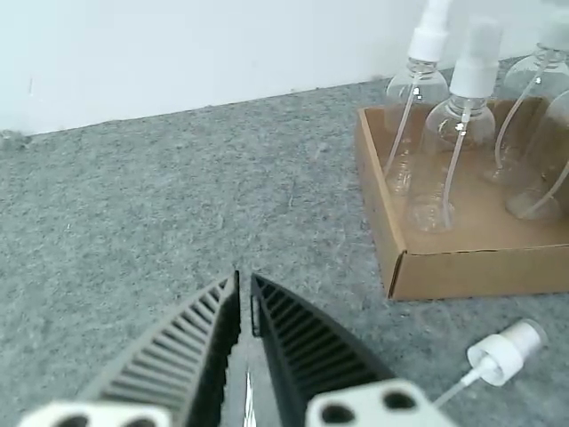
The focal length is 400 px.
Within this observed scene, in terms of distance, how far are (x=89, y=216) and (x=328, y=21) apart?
1.019ft

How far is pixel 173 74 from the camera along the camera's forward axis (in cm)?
44.0

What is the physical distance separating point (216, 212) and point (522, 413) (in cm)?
23.0

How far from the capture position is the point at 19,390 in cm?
23.5

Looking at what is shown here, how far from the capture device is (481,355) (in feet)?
0.70

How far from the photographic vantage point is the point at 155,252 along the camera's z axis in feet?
0.96

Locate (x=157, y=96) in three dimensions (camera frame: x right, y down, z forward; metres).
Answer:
(-0.140, -0.135, 0.448)

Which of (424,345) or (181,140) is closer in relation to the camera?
(424,345)

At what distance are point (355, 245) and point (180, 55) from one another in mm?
290

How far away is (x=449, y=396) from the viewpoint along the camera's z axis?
0.21 m

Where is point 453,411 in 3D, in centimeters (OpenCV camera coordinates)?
(8.5, 9.7, 20.2)

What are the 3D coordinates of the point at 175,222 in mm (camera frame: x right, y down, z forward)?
(-84, 4, 310)

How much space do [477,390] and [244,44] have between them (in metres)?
0.38

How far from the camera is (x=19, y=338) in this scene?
0.25 metres

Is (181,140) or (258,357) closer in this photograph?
(258,357)

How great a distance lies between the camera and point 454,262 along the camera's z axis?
22.7 cm

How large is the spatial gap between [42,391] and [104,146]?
23.3 cm

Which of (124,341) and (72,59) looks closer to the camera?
(124,341)

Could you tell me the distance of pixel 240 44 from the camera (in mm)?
431

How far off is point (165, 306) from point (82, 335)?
0.174 ft

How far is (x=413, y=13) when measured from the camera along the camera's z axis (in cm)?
43.9
